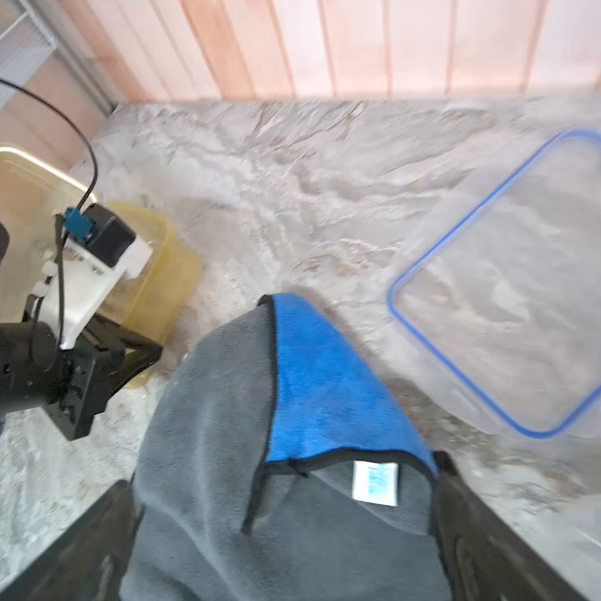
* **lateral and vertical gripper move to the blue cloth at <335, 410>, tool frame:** Right by 0.03 m, down by 0.09 m
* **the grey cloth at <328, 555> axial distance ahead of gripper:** 0.08 m
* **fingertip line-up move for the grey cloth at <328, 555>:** Right by 0.03 m, down by 0.16 m
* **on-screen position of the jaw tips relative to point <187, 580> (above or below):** Above
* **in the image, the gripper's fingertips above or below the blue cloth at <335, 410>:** Below
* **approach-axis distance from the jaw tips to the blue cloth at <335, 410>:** 0.13 m
